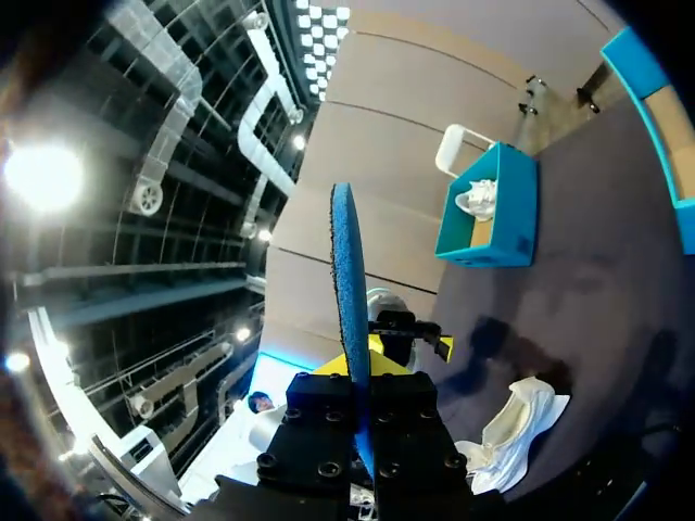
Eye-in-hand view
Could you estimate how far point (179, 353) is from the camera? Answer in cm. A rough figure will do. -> 357 cm
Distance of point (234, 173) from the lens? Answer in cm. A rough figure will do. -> 439 cm
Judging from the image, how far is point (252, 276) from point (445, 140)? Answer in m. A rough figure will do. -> 5.80 m
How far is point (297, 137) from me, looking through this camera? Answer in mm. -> 5397 mm
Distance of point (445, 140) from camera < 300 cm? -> Yes
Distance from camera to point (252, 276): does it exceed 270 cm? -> Yes
